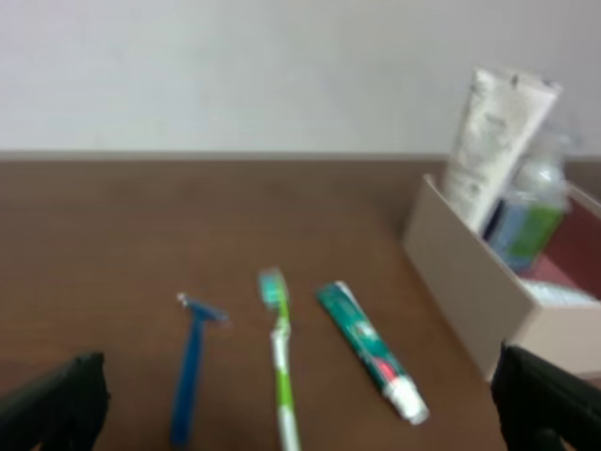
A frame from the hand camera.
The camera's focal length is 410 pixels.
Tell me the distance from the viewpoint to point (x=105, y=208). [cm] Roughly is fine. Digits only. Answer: 46
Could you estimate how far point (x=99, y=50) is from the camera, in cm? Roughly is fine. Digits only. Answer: 49
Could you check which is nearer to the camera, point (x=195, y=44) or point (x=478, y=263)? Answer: point (x=478, y=263)
